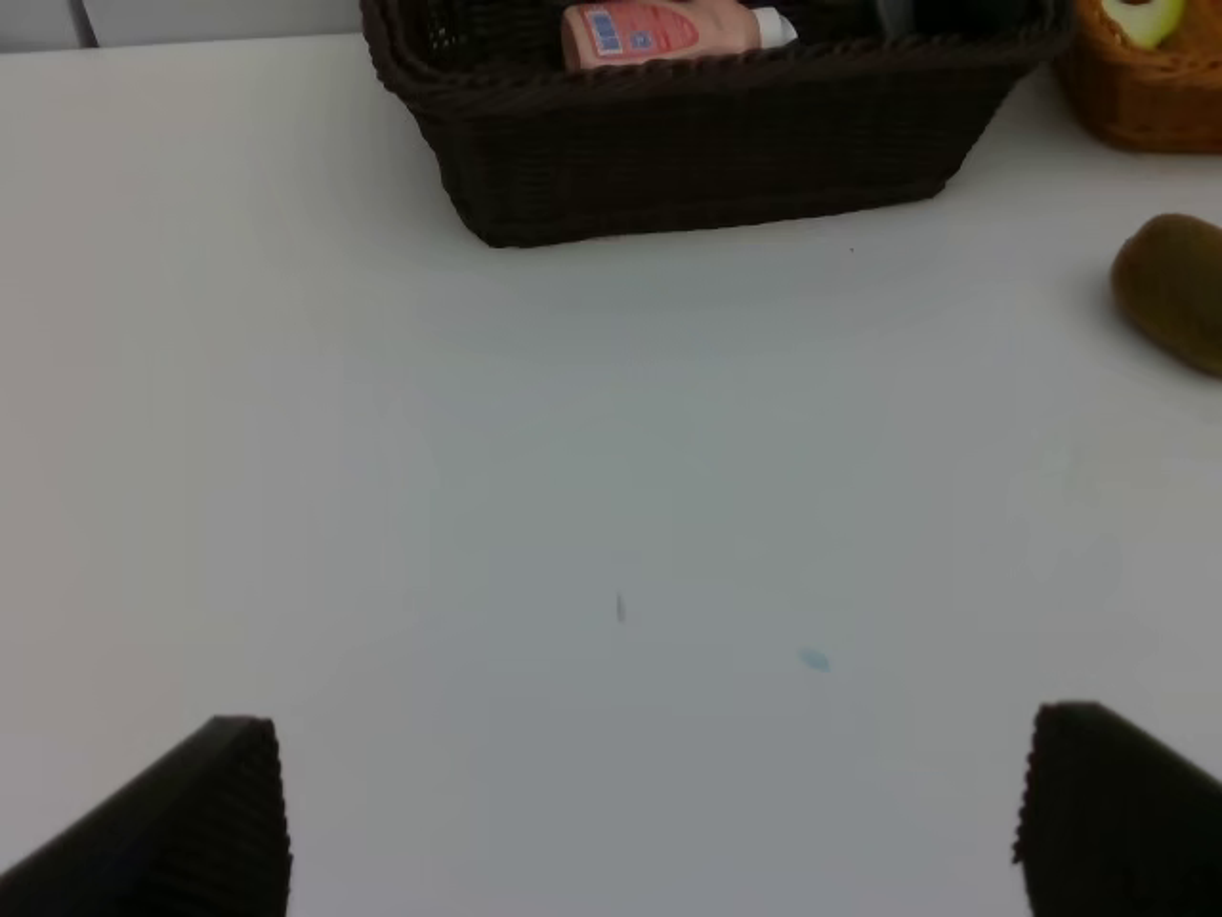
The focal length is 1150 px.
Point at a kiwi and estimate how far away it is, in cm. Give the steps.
Position in the image: (1175, 285)
Edge pixels: (1165, 214), (1165, 352)
Apparent size = 352 - 214 = 138 px
Real size: about 6.0 cm
Distance = focal length * real size / apparent size = 1150 * 6.0 / 138 = 50.0 cm
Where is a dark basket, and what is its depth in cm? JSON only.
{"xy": [707, 153], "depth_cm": 51.0}
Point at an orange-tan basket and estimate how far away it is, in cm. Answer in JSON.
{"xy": [1148, 106], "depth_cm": 56.2}
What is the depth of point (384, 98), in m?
0.609
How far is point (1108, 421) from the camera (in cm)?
49.4
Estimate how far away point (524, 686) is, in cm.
40.7
